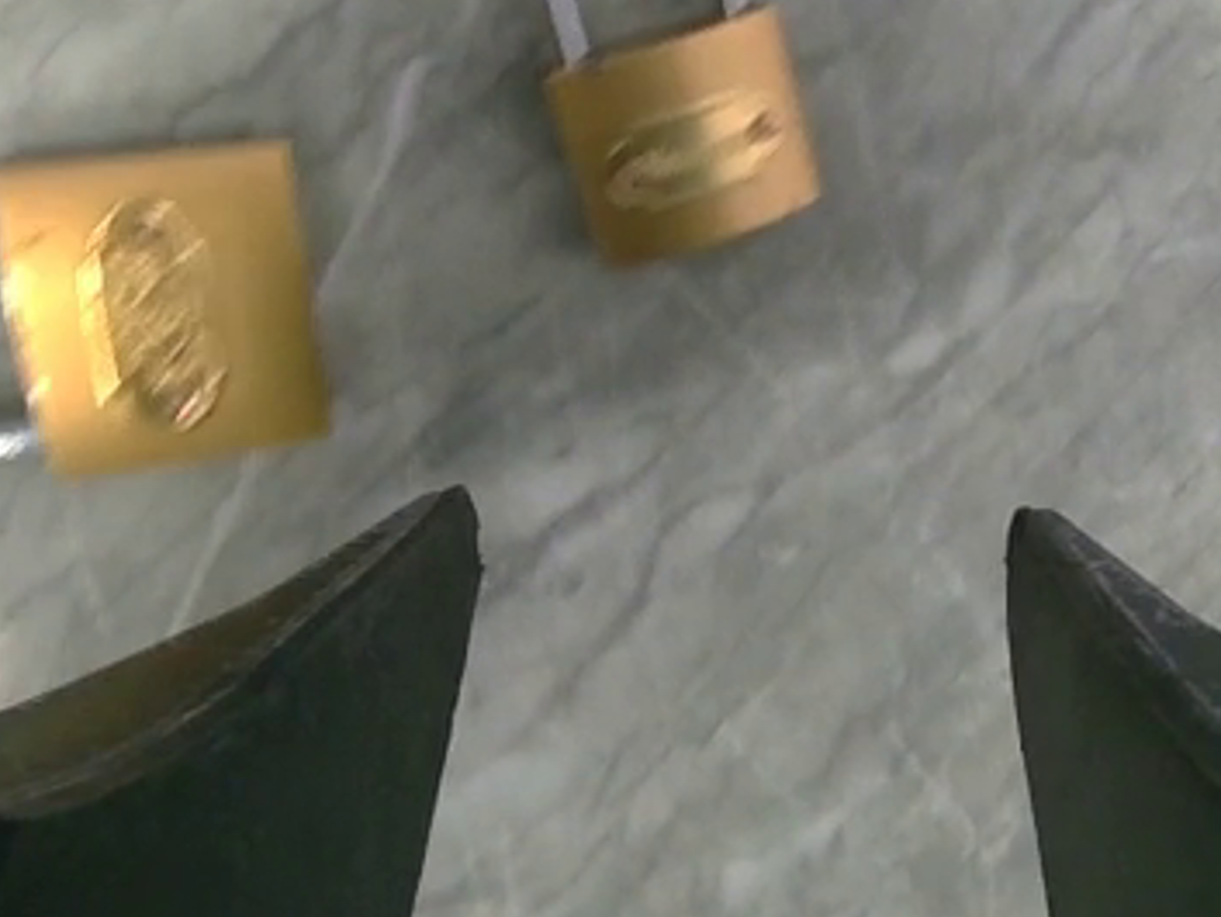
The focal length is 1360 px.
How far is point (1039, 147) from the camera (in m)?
0.198
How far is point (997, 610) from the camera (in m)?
0.222
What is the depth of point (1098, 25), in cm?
19.5
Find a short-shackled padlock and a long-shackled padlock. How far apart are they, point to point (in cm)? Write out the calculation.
Short-shackled padlock: pixel (157, 295), depth ≈ 15.0 cm
Long-shackled padlock: pixel (686, 147), depth ≈ 16.8 cm
Difference across the image ≈ 6.1 cm
Depth difference = 16.8 − 15.0 = 1.8 cm
Total distance = √(difference across the image² + depth difference²) = √(6.1² + 1.8²) = 6.4 cm
